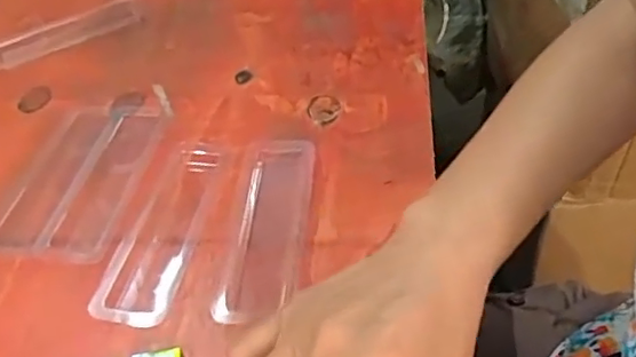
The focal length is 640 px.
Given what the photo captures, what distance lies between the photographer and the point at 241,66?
505 mm

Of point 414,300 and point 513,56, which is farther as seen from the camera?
point 513,56

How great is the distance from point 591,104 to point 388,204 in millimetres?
131

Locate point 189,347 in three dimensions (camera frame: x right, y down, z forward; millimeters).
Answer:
(-69, 91, 342)

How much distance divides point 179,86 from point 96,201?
12.6 cm

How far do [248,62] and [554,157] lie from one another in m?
0.270

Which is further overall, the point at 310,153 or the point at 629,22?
the point at 310,153

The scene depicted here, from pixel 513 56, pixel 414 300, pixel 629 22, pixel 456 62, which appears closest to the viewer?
pixel 414 300

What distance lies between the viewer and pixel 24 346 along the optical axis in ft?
1.142

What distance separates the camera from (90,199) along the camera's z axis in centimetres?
41.2

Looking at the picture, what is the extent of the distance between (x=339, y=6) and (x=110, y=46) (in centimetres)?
19.9

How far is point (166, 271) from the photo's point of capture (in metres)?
0.374

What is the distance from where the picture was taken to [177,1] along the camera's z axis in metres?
0.577

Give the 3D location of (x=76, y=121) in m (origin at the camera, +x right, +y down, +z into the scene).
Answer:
(-0.178, -0.042, 0.469)

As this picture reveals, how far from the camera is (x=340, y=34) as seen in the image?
0.525m

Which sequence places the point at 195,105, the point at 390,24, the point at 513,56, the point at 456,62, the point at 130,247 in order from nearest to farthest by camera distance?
the point at 130,247 → the point at 195,105 → the point at 390,24 → the point at 513,56 → the point at 456,62

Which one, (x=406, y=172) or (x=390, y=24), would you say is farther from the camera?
(x=390, y=24)

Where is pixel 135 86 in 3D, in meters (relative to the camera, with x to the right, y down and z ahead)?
(-0.142, -0.072, 0.495)

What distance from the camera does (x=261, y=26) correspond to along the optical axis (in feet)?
1.788

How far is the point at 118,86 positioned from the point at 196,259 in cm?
18.8

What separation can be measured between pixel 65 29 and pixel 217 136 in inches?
8.08

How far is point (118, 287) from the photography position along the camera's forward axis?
0.368 meters

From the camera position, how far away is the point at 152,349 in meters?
0.339
